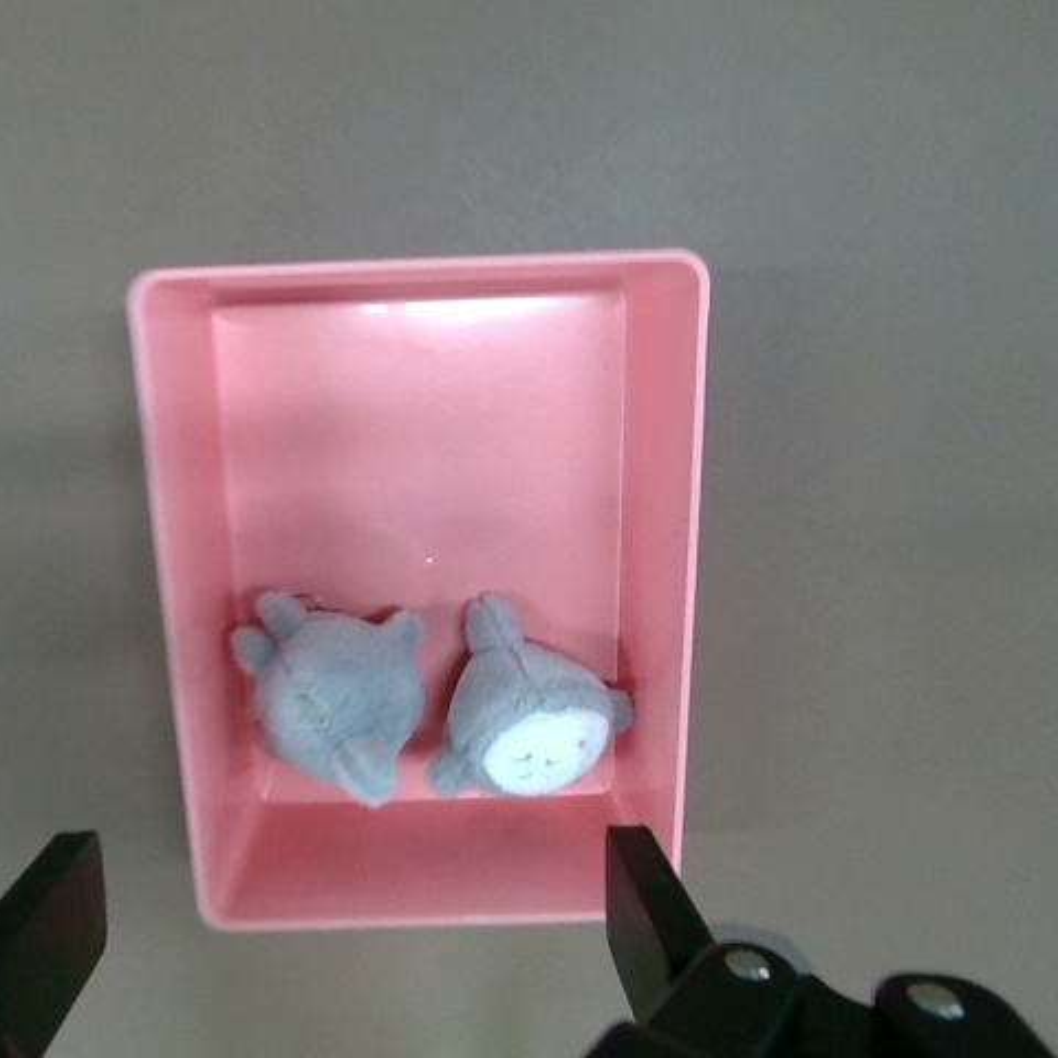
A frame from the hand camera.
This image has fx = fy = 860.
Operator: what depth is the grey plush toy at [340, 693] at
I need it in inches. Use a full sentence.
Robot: From the viewpoint of this photo, the grey plush toy at [340, 693] is 17.1in away.
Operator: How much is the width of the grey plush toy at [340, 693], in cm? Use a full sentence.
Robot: The width across the grey plush toy at [340, 693] works out to 8.6cm.
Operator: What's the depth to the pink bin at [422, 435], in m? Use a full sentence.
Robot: The pink bin at [422, 435] is at a depth of 0.466m.
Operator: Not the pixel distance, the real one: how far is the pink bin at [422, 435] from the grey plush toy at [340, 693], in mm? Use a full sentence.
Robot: A string stretched from the pink bin at [422, 435] to the grey plush toy at [340, 693] would measure 144mm.
